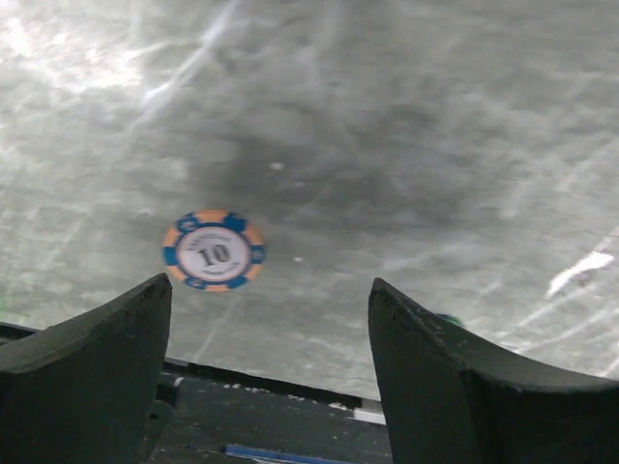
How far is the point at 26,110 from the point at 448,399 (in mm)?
143

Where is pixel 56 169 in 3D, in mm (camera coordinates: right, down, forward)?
(-88, -22, 139)

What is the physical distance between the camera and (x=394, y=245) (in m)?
0.177

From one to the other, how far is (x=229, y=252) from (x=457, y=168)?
0.309ft

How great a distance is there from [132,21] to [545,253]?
0.611 ft

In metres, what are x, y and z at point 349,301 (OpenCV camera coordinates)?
(0.018, 0.032, 0.194)

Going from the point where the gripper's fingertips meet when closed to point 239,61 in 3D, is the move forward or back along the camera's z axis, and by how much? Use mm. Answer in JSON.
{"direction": "back", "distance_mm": 22}

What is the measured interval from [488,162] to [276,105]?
0.082 metres

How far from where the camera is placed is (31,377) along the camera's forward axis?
64 millimetres

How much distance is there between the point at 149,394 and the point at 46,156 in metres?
0.086

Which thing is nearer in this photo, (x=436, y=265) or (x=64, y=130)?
(x=64, y=130)

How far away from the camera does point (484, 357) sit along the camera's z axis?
0.081m

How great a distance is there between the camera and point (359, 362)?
22.2cm

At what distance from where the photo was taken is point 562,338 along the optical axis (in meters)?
0.229

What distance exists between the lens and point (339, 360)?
219 millimetres

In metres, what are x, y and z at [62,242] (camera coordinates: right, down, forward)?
(-0.097, 0.004, 0.157)

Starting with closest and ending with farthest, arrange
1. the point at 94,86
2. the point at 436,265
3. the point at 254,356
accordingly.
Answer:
the point at 94,86 < the point at 436,265 < the point at 254,356

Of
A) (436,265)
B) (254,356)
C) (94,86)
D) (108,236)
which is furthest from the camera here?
(254,356)

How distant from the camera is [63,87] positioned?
0.407 feet

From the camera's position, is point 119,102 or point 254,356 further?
point 254,356

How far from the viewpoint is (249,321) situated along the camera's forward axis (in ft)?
0.639

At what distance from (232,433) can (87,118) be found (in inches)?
7.82

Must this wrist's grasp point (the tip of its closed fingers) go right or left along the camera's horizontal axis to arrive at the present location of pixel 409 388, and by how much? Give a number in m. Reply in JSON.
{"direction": "right", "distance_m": 0.038}

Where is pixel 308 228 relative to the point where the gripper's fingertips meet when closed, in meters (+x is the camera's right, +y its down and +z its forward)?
(0.013, -0.020, 0.018)

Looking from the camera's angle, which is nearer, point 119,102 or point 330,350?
point 119,102

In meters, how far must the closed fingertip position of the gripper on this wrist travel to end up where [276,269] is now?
0.029

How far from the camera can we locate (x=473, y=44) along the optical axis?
0.435 feet
